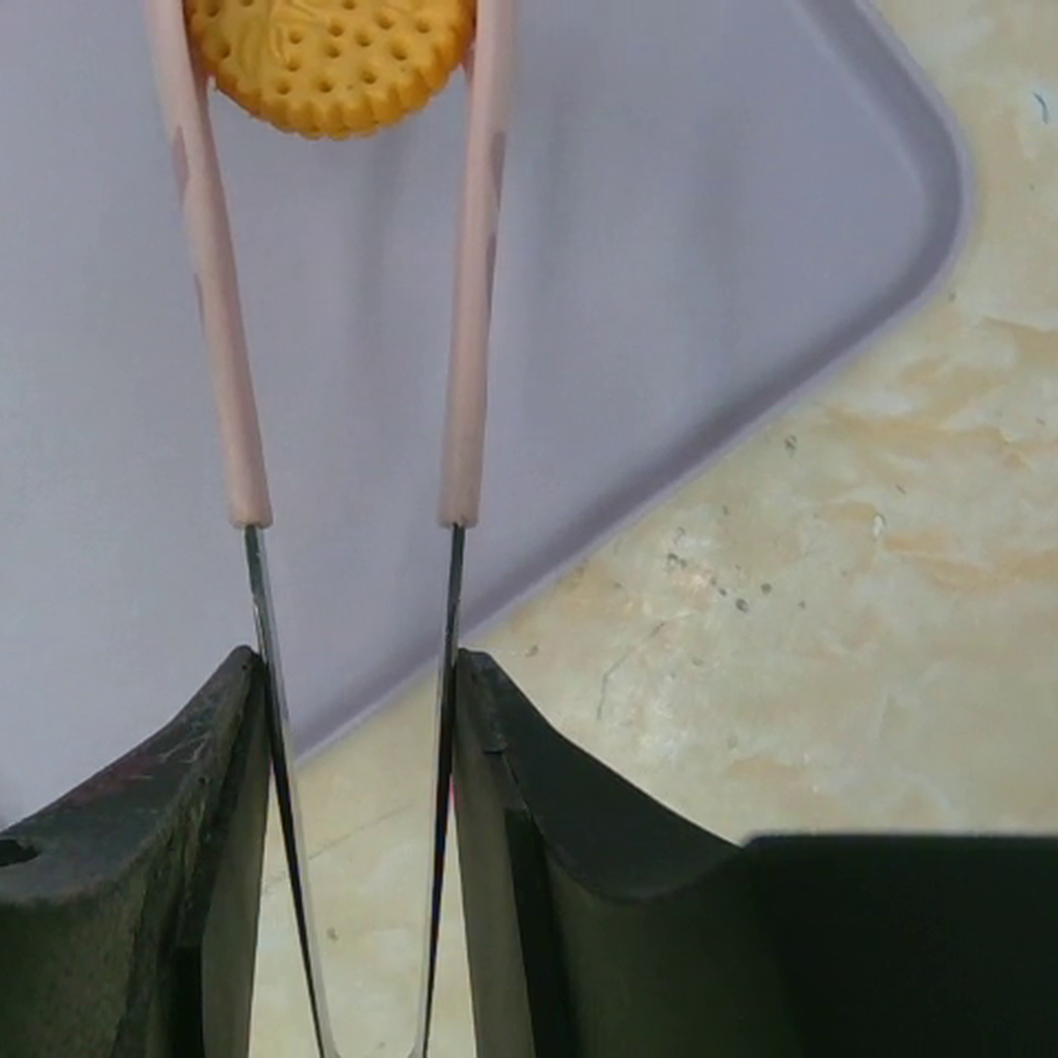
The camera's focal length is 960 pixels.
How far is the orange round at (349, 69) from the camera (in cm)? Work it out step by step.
Real size ≈ 3.8 cm
Endpoints: (206, 69), (452, 69)
Size in the image = 452 - 206 = 246 px
Distance = focal length × real size / size in the image = 960 × 3.8 / 246 = 14.8 cm
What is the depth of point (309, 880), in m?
0.259
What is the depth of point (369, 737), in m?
0.254
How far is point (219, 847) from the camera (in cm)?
7.8
